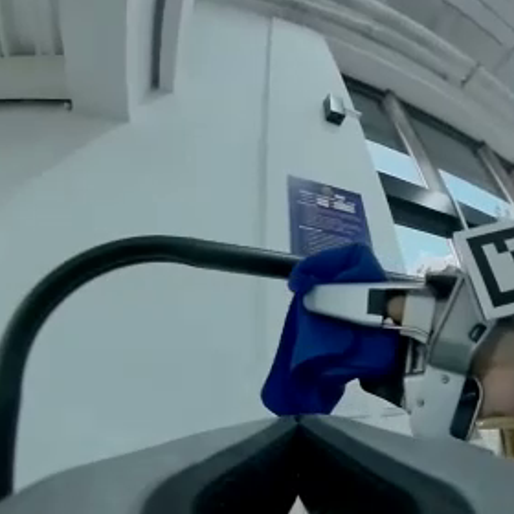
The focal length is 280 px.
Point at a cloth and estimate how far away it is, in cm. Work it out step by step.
Location: (327, 327)
Edges: (285, 321), (407, 350)
Size in pixels = √((407 - 285)² + (350 - 321)²) = 125 px
Real size ≈ 10.1 cm
Distance from the camera = focal length · real size / size in pixels = 280 · 10.1 / 125 = 22.6 cm
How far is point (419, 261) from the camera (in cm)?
159.4
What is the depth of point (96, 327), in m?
0.54
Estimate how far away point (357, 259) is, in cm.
22.9
